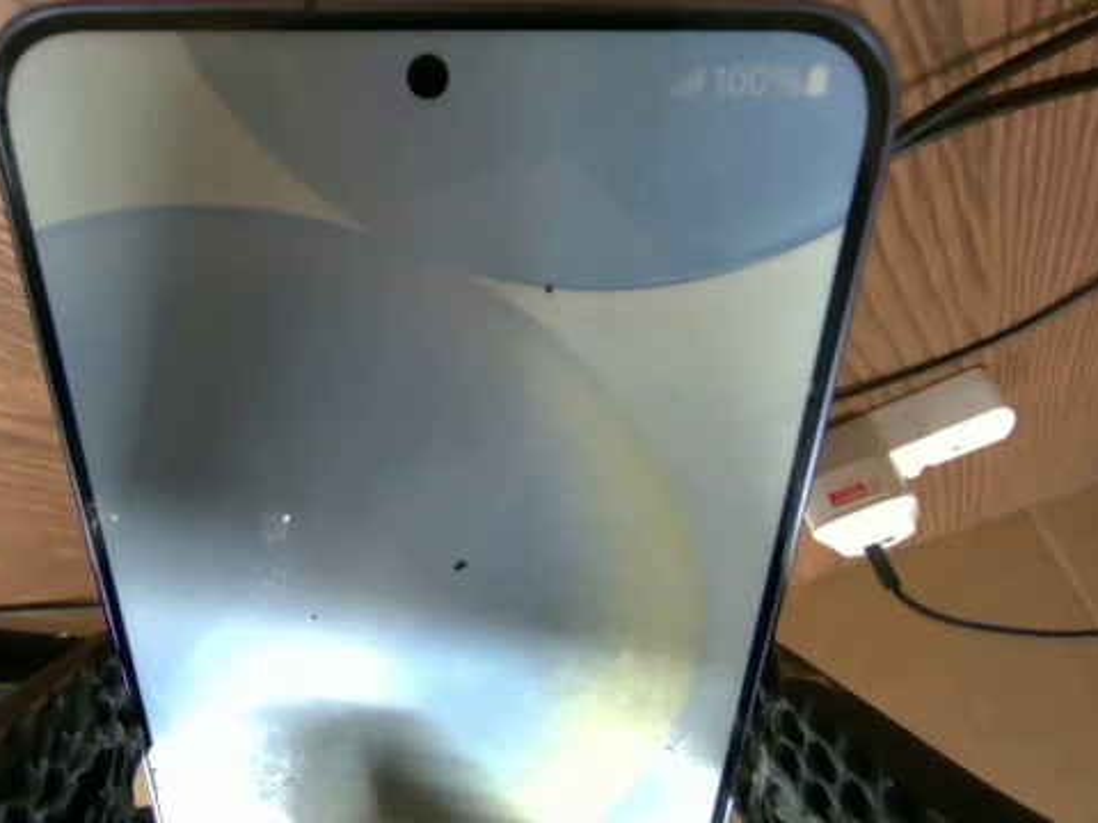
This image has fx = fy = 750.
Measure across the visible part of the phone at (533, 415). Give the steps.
Physical size ≈ 7.3 cm
Opposite edges: (57, 414), (821, 416)
Size in pixels = √((821 - 57)² + (416 - 414)²) = 764 px
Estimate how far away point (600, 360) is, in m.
0.068
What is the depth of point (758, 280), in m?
0.064
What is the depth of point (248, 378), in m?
0.070
